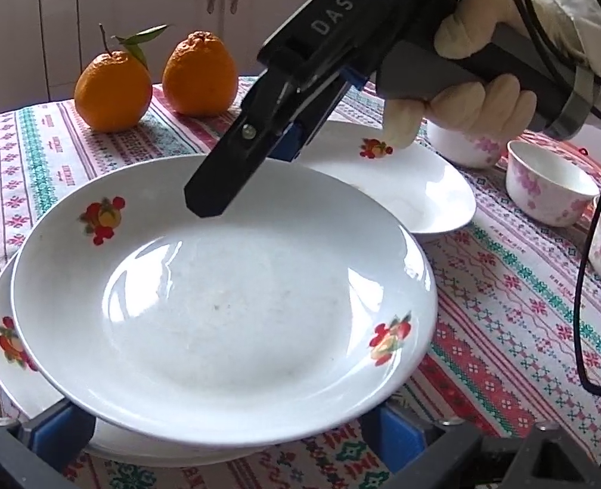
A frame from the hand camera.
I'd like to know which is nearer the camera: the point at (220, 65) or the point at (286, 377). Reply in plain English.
Measured from the camera, the closer of the point at (220, 65) and the point at (286, 377) is the point at (286, 377).
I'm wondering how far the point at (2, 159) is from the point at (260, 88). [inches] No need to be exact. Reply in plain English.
The vector from the point at (260, 88) to the point at (2, 159) has a length of 13 inches.
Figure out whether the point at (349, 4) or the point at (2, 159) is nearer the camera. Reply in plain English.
In the comparison between the point at (2, 159) and the point at (349, 4), the closer to the camera is the point at (349, 4).
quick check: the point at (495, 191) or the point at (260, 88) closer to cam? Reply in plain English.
In the depth comparison of the point at (495, 191) and the point at (260, 88), the closer one is the point at (260, 88).
